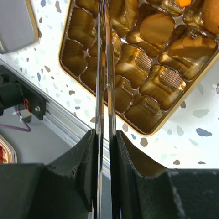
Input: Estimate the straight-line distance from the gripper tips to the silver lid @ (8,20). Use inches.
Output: 16.2
